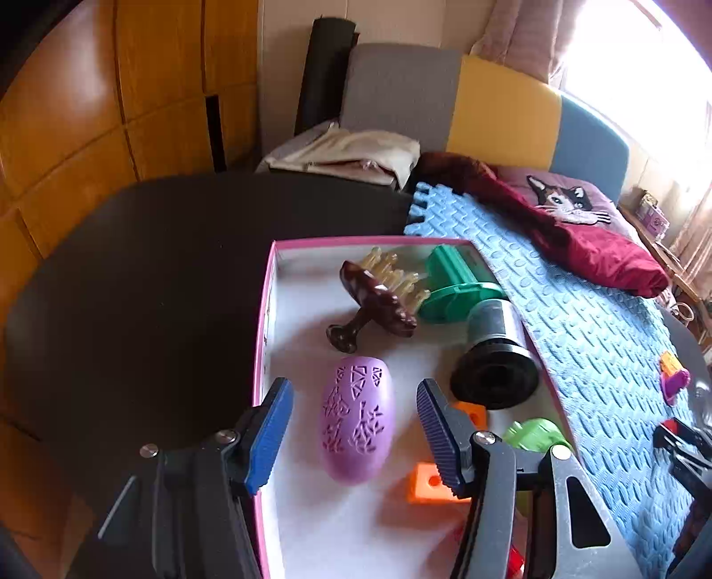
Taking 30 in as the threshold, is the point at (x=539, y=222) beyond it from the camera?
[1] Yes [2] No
[2] No
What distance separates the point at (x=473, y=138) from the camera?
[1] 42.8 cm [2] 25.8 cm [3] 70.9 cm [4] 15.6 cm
[3] 70.9 cm
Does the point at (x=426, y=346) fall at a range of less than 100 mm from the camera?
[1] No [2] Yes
[1] No
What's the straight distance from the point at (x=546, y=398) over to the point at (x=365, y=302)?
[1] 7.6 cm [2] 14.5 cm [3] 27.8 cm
[2] 14.5 cm
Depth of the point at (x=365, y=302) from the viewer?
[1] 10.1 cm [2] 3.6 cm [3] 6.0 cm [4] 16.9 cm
[4] 16.9 cm
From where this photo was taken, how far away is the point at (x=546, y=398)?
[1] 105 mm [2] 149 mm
[2] 149 mm
